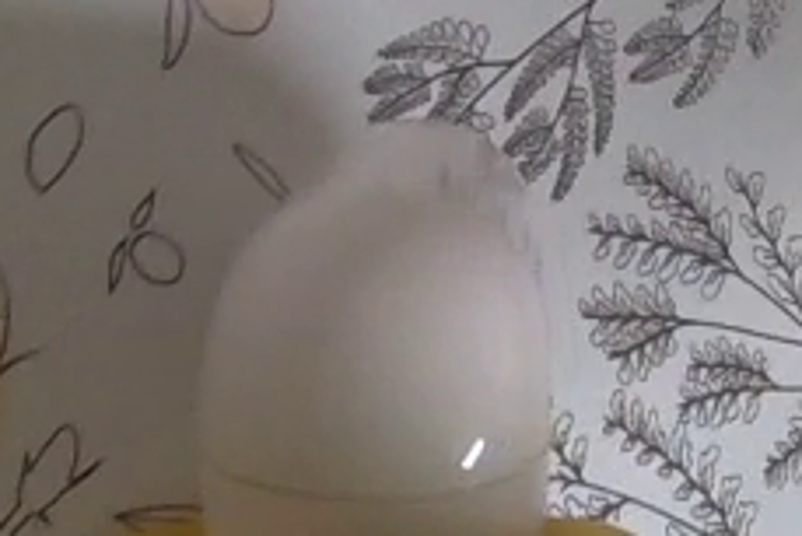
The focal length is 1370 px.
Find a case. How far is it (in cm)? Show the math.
Pixel: (376, 383)
Opposite edges: (201, 500), (544, 500)
Span in pixels = 544 - 201 = 343 px
Actual span ≈ 2.0 cm
Distance from the camera = focal length * actual span / span in pixels = 1370 * 2.0 / 343 = 8.0 cm
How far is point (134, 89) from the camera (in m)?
0.13
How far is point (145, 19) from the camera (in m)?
0.13
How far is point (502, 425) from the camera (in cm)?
7.7
